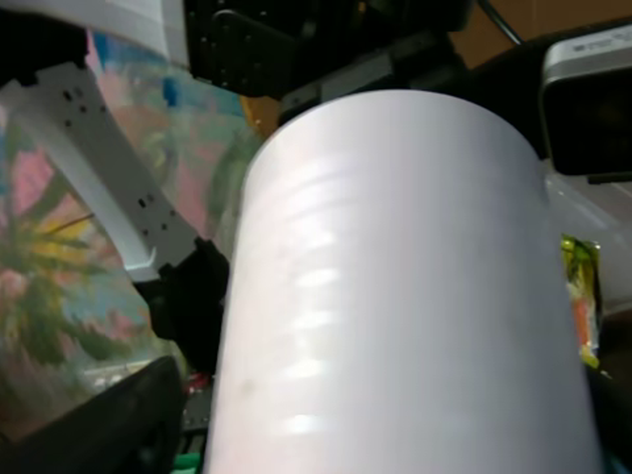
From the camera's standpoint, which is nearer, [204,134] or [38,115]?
[38,115]

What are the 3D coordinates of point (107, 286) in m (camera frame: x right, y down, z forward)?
(-0.616, 0.147, 1.327)

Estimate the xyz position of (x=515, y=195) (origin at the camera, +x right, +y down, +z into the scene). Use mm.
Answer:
(36, -7, 73)

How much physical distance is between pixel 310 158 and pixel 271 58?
14.4 centimetres

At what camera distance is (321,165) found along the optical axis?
77 millimetres

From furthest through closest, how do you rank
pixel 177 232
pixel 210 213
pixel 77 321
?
1. pixel 77 321
2. pixel 210 213
3. pixel 177 232

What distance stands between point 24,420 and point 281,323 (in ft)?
6.533

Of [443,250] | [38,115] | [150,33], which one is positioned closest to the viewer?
[443,250]

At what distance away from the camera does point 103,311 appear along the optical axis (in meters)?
1.372

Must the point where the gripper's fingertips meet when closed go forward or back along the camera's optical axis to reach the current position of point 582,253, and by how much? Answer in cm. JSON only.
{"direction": "forward", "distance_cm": 26.3}

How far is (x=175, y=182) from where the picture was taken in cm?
105.8

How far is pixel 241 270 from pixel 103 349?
5.103 feet

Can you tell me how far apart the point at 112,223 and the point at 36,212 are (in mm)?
997

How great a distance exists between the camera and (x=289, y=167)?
0.083 meters

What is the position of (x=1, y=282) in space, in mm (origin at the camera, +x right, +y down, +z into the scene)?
(-920, 134, 1337)

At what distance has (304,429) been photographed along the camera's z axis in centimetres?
5.4

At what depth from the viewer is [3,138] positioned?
1121 mm

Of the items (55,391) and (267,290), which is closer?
(267,290)

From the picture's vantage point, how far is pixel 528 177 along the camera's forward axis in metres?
0.079

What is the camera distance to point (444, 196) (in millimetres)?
68

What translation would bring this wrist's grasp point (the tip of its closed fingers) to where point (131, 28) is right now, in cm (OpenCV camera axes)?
(-10.9, -14.8, 14.6)

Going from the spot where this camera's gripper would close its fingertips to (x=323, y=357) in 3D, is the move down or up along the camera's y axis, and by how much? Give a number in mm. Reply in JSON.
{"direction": "up", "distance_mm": 18}

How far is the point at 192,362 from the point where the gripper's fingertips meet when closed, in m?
0.426

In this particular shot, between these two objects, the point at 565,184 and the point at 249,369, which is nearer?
the point at 249,369

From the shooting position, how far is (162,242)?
1.398ft

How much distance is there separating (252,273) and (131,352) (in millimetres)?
1543
